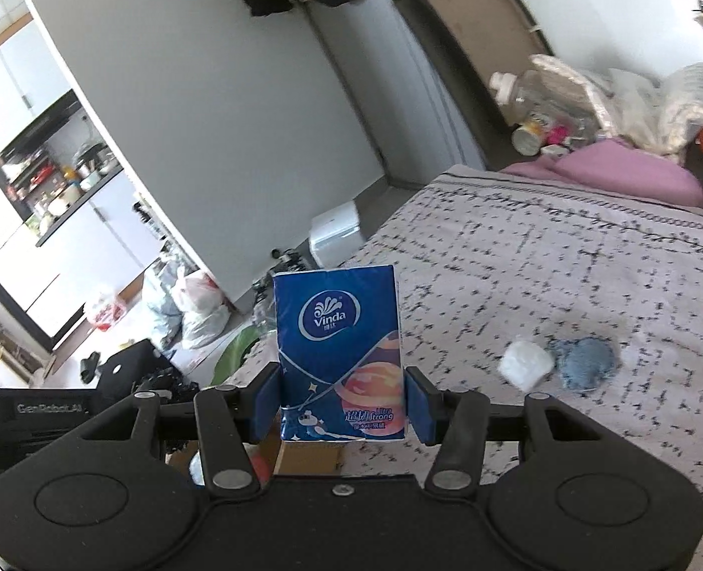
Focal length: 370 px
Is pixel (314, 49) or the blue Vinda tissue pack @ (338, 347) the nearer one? the blue Vinda tissue pack @ (338, 347)
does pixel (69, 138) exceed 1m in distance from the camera yes
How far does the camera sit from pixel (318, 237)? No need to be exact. roughly 1.4m
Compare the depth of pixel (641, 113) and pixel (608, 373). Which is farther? pixel (641, 113)
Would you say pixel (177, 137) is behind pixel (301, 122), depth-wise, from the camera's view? no
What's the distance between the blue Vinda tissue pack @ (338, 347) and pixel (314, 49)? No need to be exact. roughly 1.5m
